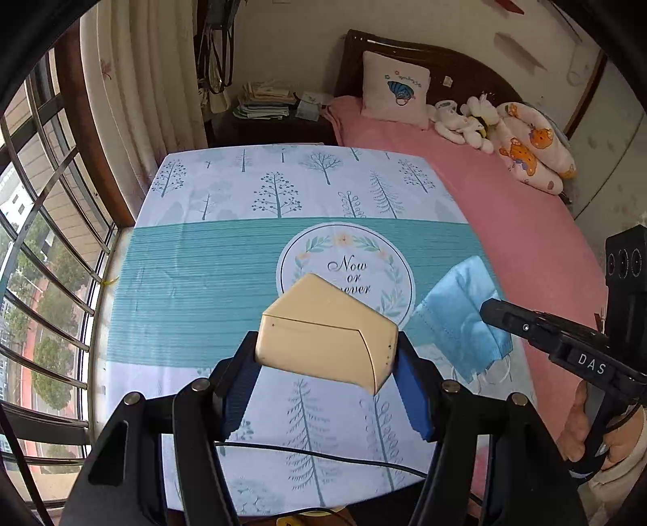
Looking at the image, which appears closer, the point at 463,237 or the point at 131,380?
the point at 131,380

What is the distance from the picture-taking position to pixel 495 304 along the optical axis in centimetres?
14.1

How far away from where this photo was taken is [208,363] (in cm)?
26.0

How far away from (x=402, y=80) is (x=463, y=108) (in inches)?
22.14

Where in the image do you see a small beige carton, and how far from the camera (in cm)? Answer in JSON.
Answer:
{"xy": [326, 338], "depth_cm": 10.0}

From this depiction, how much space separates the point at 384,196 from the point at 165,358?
1.506ft

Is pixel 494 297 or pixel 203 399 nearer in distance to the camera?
pixel 203 399

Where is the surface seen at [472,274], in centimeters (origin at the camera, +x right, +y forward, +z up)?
(10.8, 15.6, -0.1)

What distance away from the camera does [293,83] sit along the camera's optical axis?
105.4 cm

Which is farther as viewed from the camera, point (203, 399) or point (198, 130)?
point (198, 130)

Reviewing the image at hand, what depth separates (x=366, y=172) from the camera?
1.627 feet

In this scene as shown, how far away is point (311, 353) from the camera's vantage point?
3.88 inches

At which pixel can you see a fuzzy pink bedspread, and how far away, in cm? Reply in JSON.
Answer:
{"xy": [506, 211], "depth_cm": 80.5}

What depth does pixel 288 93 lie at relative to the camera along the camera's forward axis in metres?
0.92

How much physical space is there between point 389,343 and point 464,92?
5.612 feet

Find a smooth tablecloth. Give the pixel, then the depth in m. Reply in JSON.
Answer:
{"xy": [194, 259], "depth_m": 0.328}

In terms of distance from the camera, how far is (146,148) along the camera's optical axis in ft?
1.61

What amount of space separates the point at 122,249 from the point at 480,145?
1.80 meters

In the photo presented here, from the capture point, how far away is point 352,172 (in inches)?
19.15

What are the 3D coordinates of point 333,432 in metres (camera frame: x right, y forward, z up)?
(0.013, 0.241, -0.180)
